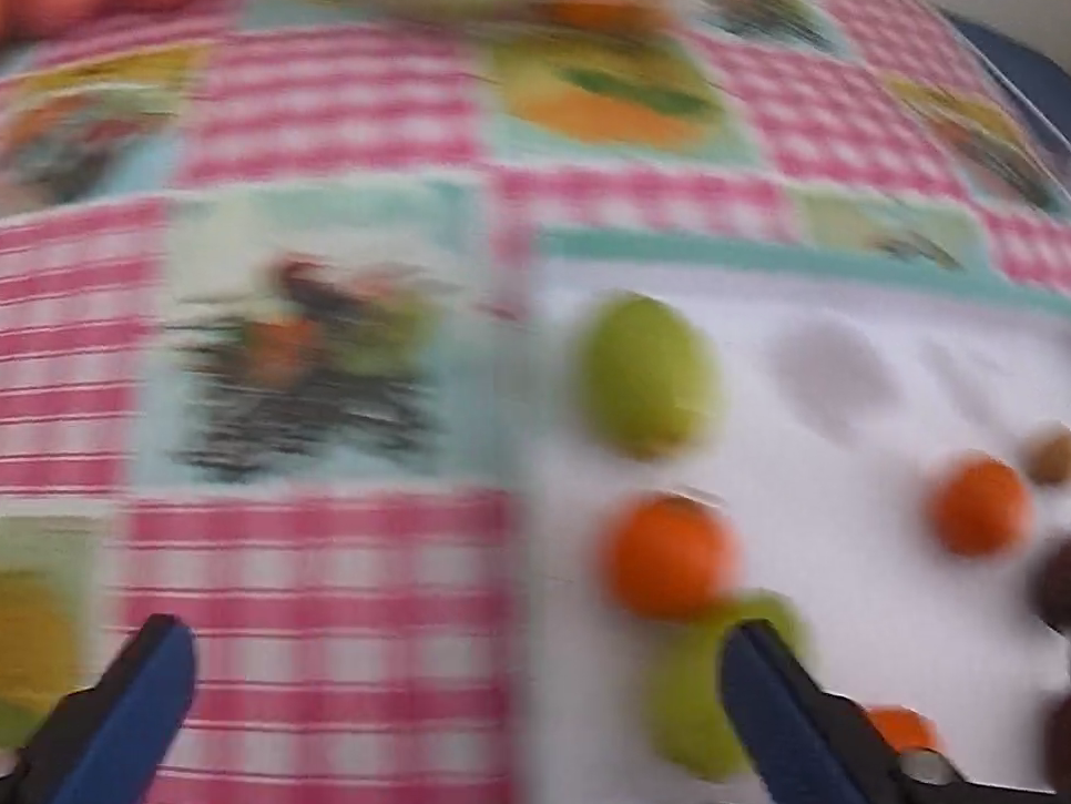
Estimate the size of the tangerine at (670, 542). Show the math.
True size ≈ 3.1 cm
Endpoints: (664, 619), (675, 495)
Size in pixels = sqrt((675 - 664)^2 + (619 - 495)^2) = 124 px
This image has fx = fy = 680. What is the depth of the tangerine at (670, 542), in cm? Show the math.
Depth = focal length * true size / size in pixels = 680 * 3.1 / 124 = 17.0 cm
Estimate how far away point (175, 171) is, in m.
0.245
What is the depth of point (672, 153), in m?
0.249
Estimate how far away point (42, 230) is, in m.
0.236
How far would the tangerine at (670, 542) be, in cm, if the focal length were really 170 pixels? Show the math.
Depth = focal length * true size / size in pixels = 170 * 3.1 / 124 = 4.2 cm
